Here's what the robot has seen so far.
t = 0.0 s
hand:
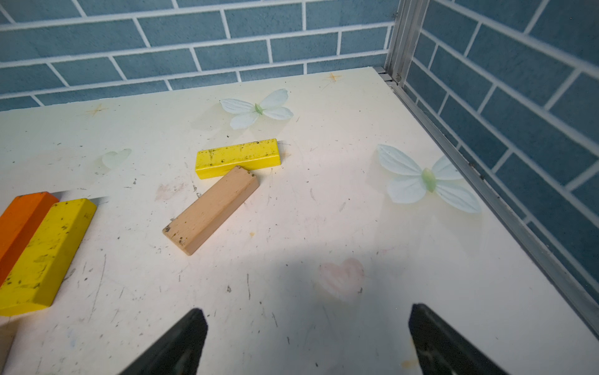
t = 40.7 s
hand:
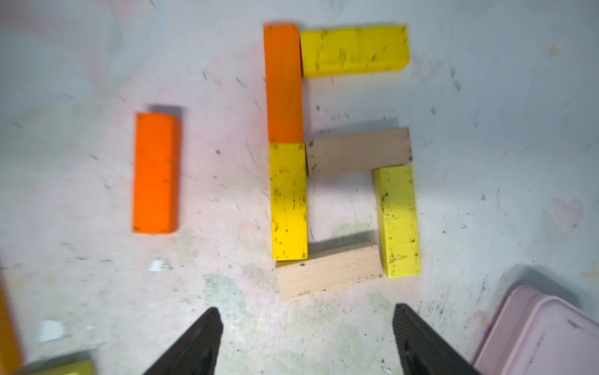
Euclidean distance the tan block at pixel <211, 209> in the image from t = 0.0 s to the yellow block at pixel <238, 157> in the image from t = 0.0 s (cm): 6.6
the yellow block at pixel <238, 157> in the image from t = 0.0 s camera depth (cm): 23.5
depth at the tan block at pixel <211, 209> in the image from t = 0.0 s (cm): 19.4
